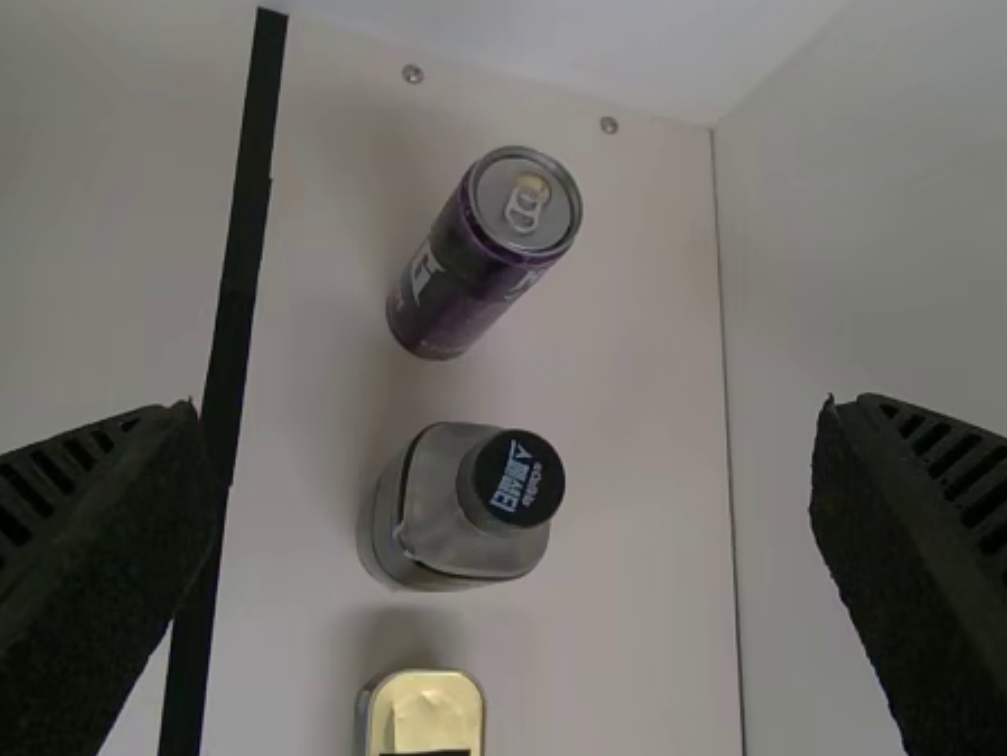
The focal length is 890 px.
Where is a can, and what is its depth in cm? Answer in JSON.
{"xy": [512, 216], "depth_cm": 38.9}
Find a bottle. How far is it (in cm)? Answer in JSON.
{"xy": [456, 514], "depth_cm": 35.0}
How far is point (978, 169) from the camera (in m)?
0.423
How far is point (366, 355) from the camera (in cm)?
49.9
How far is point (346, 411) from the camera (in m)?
0.484
